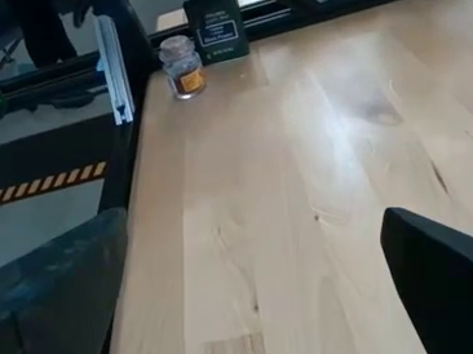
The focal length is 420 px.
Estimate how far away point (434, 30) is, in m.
0.426
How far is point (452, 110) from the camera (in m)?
0.330
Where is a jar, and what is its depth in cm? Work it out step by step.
Pixel: (181, 60)
Opposite edges: (171, 38), (194, 94)
Size in the image = √((194 - 171)² + (94 - 38)²) = 61 px
Actual size ≈ 6.3 cm
Distance from the camera = focal length · actual size / size in the image = 420 · 6.3 / 61 = 43.4 cm
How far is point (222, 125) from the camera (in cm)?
40.5
